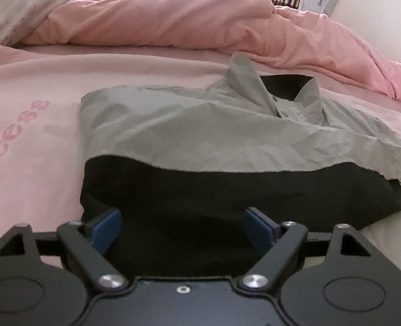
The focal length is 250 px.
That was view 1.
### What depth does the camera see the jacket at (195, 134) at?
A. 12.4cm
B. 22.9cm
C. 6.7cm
B.

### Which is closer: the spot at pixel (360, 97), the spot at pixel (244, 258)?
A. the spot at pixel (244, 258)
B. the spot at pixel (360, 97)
A.

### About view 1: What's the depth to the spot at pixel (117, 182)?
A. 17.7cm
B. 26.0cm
A.

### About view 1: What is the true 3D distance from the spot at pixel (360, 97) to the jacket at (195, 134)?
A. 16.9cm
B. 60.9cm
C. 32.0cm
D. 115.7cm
B.

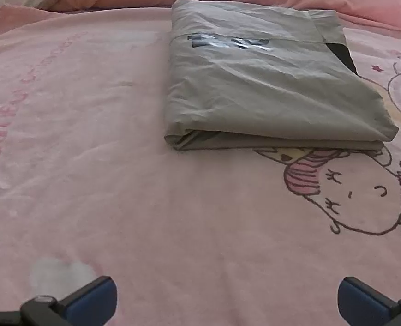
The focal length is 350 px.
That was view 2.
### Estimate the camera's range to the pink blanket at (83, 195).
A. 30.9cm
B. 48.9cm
A.

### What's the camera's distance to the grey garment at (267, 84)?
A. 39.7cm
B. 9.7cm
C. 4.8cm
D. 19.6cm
A.

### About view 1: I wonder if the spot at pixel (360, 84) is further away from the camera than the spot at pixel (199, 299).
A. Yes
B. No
A.

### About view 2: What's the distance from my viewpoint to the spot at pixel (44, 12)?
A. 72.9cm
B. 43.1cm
A.

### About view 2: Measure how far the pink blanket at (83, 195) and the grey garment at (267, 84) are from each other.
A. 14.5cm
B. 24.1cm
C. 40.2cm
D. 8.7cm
B.

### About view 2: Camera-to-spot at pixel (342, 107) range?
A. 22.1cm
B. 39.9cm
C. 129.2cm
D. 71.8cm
B.

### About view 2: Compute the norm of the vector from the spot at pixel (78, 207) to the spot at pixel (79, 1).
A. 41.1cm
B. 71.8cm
B.

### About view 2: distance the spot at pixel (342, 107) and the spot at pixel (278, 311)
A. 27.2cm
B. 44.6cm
A.

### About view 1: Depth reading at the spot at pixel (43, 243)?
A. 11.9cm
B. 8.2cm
B.

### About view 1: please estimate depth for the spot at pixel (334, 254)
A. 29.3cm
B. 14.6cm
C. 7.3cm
C.

